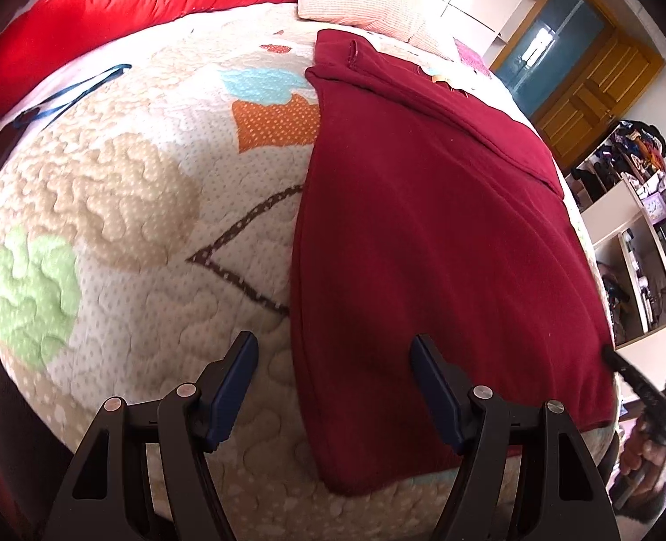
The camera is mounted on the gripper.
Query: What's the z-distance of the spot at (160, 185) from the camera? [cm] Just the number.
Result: 13.1
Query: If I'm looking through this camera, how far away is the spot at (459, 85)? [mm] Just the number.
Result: 406
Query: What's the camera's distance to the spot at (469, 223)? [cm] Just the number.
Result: 17.8
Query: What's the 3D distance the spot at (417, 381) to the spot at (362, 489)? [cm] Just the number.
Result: 5.4
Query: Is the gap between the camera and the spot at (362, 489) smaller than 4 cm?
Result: No
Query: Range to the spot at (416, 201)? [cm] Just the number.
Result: 17.0
